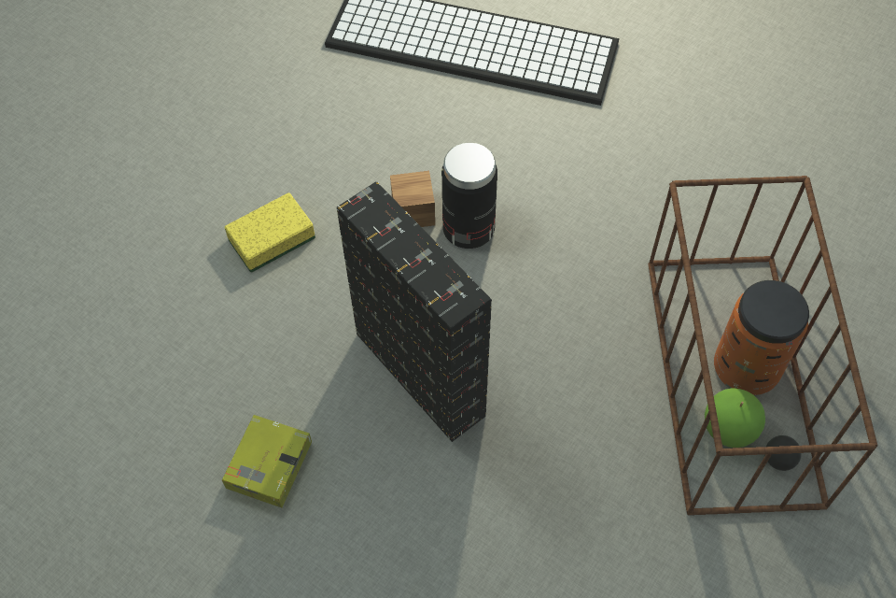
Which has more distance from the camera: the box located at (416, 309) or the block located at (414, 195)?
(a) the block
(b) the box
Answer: a
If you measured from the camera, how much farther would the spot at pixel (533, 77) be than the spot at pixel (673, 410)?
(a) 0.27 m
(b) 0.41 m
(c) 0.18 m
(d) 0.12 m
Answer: a
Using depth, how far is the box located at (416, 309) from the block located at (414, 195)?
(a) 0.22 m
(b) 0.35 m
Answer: b
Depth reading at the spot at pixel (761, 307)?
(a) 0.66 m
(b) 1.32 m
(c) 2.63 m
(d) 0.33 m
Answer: b
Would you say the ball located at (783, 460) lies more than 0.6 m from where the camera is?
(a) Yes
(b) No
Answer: a
